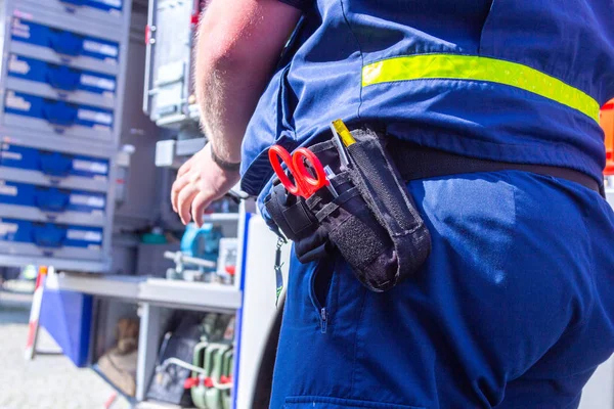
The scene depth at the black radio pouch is 1.3 m.
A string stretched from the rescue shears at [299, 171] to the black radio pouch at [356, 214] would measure 0.1 m.
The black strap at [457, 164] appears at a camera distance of 1.4 m.
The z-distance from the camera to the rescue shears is 1.4 m.
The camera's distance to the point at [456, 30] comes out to 1.4 m.
